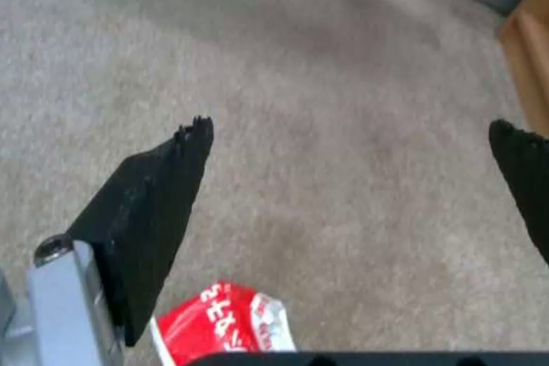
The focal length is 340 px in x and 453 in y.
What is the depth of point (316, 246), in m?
0.366
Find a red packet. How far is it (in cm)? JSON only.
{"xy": [221, 327], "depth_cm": 27.6}
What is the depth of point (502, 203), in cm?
53.3
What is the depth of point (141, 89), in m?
0.355
